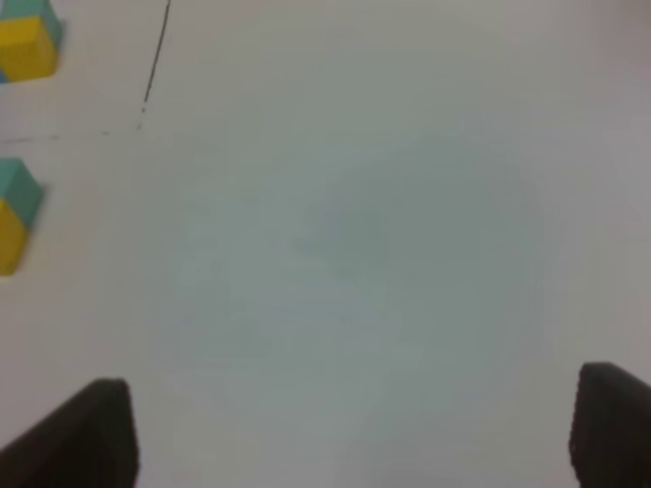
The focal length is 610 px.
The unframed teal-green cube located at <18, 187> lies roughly 16 inches from the fingertips.
